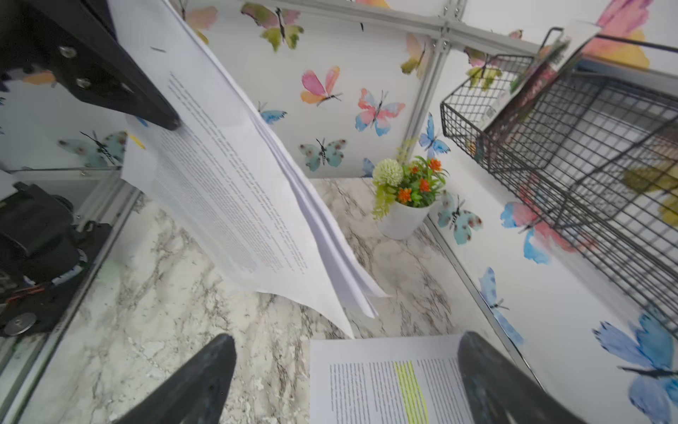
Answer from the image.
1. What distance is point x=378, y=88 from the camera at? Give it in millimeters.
653 millimeters
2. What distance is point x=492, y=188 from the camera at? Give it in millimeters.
491 millimeters
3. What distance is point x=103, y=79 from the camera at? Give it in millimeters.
139 millimeters
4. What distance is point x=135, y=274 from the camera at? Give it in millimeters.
429 millimeters
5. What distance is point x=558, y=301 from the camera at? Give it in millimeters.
383 millimeters
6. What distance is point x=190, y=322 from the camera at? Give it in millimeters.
384 millimeters
